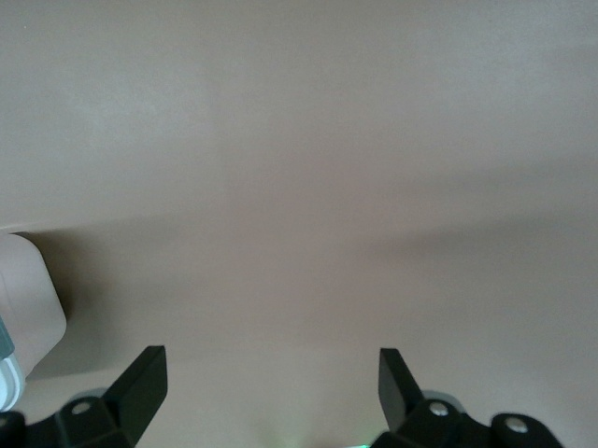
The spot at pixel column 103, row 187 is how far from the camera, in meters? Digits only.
0.538
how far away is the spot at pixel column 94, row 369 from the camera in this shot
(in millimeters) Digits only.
627
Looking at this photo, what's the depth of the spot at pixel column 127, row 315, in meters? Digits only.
0.597
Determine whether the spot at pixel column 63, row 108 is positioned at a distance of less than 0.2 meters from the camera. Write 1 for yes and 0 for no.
0
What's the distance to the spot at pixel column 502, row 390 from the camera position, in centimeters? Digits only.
61.9
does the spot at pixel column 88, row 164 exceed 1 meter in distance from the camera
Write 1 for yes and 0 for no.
0
